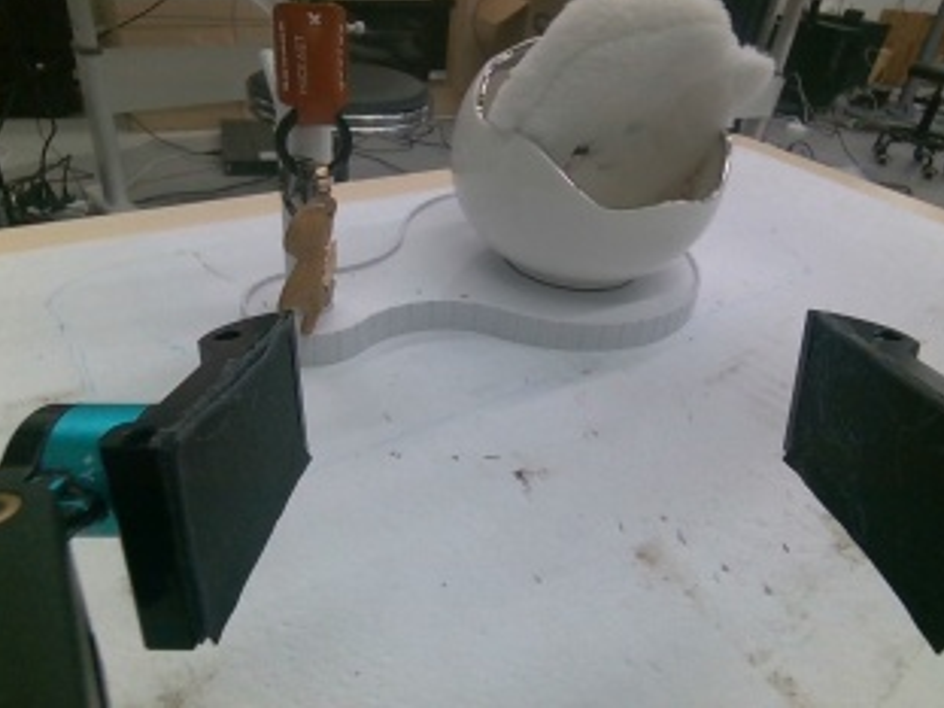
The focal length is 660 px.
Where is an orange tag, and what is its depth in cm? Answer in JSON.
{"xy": [308, 22], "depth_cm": 21.7}
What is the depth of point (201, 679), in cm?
16.3
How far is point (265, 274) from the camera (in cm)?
33.3
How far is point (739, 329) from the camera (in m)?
0.354
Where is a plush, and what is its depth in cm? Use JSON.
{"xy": [623, 89], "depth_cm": 26.8}
